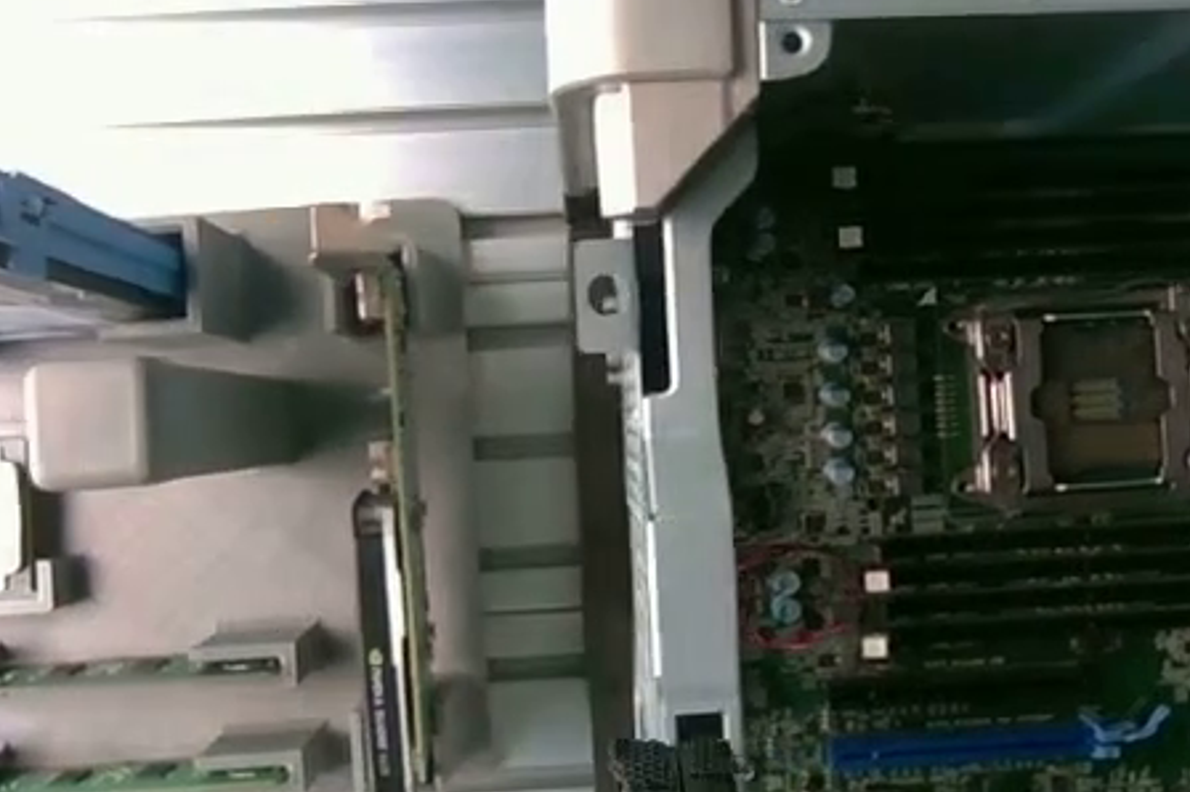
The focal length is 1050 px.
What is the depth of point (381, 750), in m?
0.297
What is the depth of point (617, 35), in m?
0.214
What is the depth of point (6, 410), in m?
0.363
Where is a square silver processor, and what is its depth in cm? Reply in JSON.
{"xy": [1095, 389], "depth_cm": 36.3}
